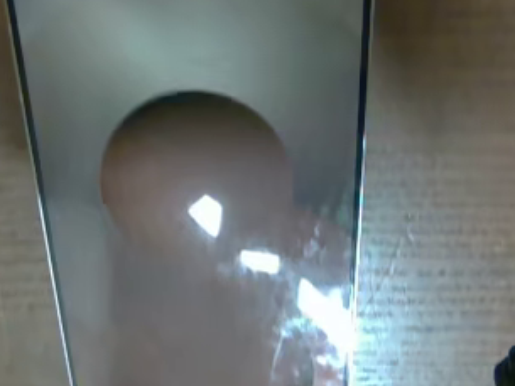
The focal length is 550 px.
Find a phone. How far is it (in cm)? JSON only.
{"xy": [191, 51], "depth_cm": 11.6}
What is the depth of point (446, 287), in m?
0.147
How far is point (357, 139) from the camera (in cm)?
12.2
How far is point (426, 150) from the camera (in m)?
0.134
